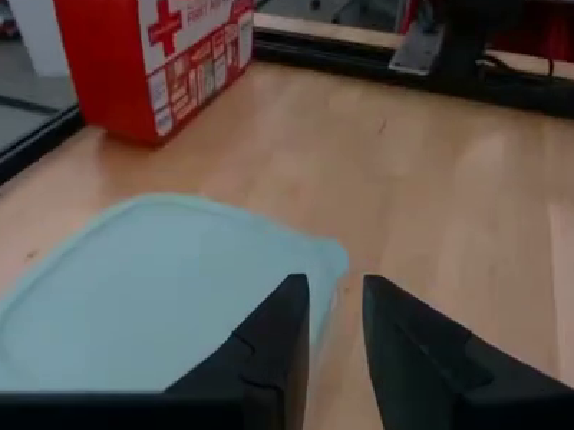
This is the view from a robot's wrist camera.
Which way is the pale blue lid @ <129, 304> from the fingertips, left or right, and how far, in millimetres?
95 mm to the left to line up with the pale blue lid @ <129, 304>.
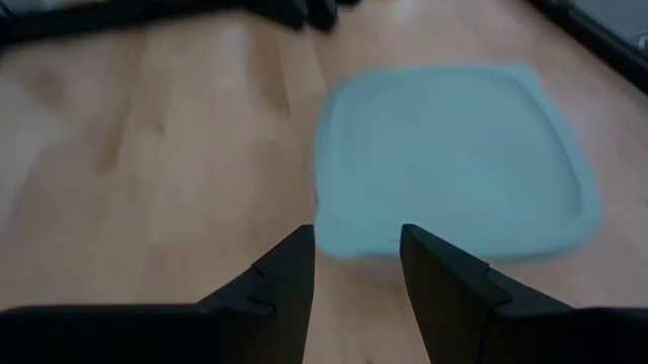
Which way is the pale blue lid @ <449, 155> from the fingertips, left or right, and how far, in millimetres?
63 mm to the right to line up with the pale blue lid @ <449, 155>.
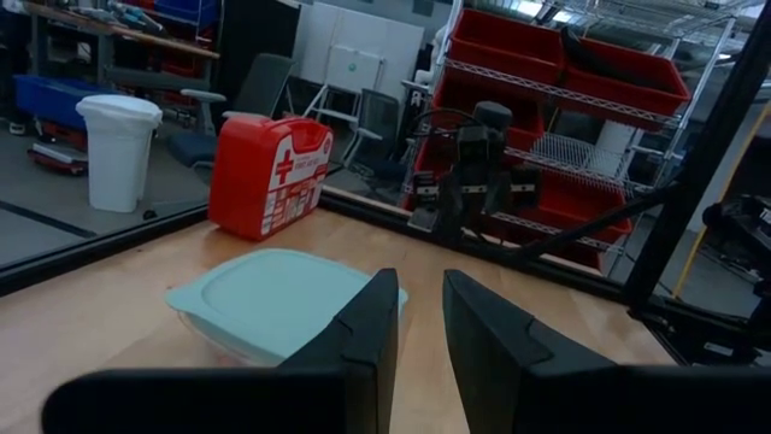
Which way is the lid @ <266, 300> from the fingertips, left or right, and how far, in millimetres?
106 mm to the left to line up with the lid @ <266, 300>.
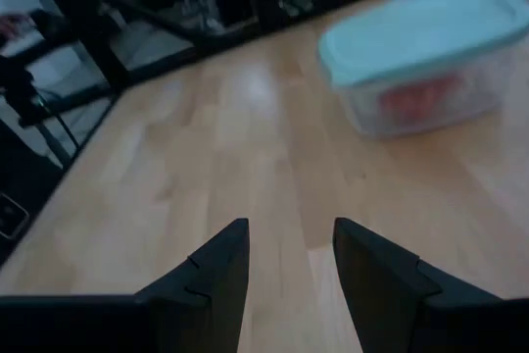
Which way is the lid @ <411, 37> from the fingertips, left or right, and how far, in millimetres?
113 mm to the right to line up with the lid @ <411, 37>.
